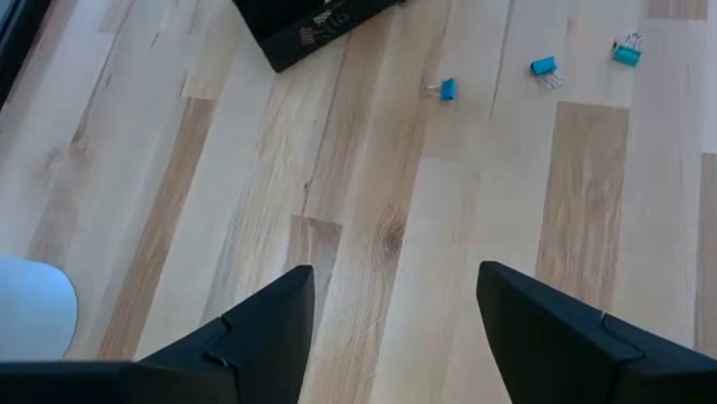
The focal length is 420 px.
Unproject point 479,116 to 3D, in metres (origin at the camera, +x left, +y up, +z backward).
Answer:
(-0.087, 0.062, -0.304)

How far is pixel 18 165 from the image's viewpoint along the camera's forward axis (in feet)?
1.232

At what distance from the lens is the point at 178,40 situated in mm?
380

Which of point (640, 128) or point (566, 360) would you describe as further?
point (640, 128)

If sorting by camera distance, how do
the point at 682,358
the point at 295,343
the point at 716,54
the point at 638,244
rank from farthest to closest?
1. the point at 716,54
2. the point at 638,244
3. the point at 295,343
4. the point at 682,358

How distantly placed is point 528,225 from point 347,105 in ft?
0.524

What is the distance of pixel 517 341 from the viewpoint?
8.4cm

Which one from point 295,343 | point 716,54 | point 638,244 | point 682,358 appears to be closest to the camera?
point 682,358

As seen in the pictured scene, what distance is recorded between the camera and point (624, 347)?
61mm

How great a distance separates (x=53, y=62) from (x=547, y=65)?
44.4 cm

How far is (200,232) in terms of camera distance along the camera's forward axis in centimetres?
32.1

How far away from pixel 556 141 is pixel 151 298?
0.316 m

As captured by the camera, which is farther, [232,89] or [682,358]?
[232,89]

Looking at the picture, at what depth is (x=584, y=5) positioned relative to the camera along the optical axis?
0.312m

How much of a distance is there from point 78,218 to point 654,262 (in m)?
0.428

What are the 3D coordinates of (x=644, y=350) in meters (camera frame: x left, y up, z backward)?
(-0.042, -0.022, -0.060)

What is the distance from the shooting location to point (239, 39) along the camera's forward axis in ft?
1.205

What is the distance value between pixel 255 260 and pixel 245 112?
4.83 inches

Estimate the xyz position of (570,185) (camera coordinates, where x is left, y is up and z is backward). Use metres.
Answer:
(-0.141, 0.011, -0.277)

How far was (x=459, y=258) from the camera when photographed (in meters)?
0.278

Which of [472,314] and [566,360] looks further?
[472,314]

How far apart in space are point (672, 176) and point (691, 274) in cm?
6.3

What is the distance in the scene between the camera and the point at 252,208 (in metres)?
0.318
